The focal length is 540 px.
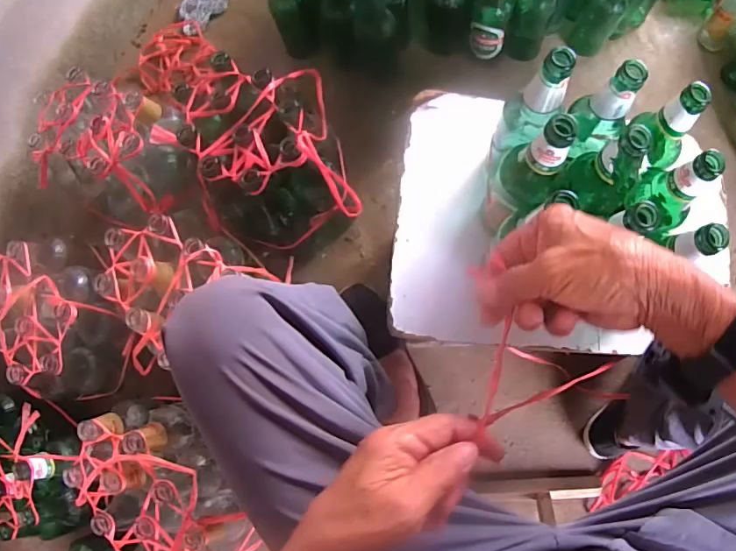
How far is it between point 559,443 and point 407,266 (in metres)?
0.399

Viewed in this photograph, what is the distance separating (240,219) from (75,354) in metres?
0.313

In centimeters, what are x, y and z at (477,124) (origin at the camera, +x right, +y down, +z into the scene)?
(14.2, -20.2, 69.0)

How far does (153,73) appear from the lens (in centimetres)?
96.4

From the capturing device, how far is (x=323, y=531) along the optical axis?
0.291m

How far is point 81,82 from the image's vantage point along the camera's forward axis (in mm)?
705

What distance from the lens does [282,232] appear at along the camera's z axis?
0.746 metres

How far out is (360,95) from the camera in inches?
40.09

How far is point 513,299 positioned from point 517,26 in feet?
2.266

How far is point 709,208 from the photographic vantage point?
0.634 metres

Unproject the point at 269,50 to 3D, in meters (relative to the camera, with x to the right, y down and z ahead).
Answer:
(-0.210, -0.444, 1.008)

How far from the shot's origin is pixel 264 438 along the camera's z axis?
1.245 feet

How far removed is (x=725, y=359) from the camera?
275 millimetres

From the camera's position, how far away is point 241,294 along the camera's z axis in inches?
16.18

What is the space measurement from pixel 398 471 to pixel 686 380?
19.7 centimetres

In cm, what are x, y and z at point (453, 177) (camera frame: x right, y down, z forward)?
(10.7, -12.6, 67.8)
